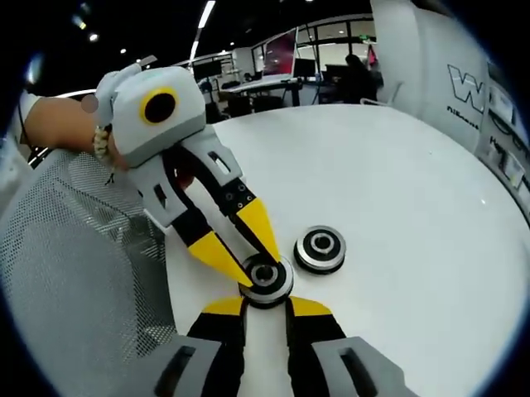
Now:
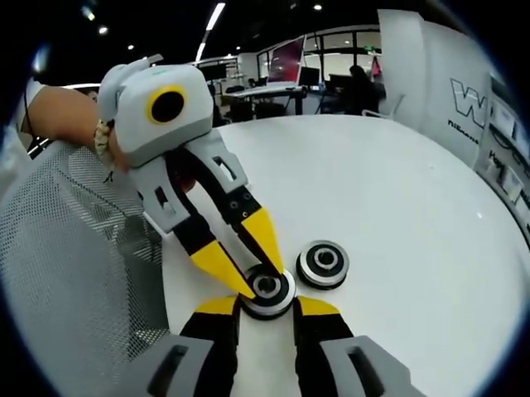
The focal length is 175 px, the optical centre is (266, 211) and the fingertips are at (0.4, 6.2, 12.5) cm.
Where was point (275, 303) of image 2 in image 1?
[273, 291]
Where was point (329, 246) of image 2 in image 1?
[325, 230]
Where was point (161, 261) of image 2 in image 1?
[164, 257]
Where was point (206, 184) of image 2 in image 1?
[203, 179]
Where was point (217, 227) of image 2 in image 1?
[214, 219]
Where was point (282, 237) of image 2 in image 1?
[278, 226]
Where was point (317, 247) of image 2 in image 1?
[314, 233]
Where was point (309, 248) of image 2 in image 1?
[305, 234]
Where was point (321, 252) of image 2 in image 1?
[318, 237]
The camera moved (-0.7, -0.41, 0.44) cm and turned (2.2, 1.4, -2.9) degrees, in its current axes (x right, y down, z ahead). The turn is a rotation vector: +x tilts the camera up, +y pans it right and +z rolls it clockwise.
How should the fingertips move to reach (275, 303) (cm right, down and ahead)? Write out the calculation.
Match in image 1: (273, 291)
Lens distortion: too large to triangulate
Depth ~ 10.8 cm
Right of the camera ~ 0.6 cm
Down from the camera ~ 6.3 cm
From the fingertips = (right, down, depth) - fingertips = (0.6, 6.3, 10.8) - (0.4, 6.2, 12.5) = (0.2, 0.1, -1.7) cm
If I closed now, would that point be between the fingertips? yes
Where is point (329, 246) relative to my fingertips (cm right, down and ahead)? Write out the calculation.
Match in image 1: (325, 230)
Lens distortion: small
With the camera's turn undone = (325, 230) rotated by (-2.2, -1.4, 2.9) degrees = (319, 240)
Shift in x = 319 - 329 = -10 px
Pixels from centre = 319 - 266 = 53 px
Depth = (focal length * move right - pixels from centre * move ahead) / shift = (175 * (-0.7) - 53 * 0.44) / (-10) = (-122.5 - 23.32) / (-10) = -145.82 / (-10) = 14.6 cm
Right of the camera ~ 5.5 cm
Down from the camera ~ 3.0 cm
From the fingertips = (right, down, depth) - fingertips = (5.5, 3.0, 14.6) - (0.4, 6.2, 12.5) = (5.1, -3.2, 2.1) cm
If I closed now, would that point be between the fingertips? no
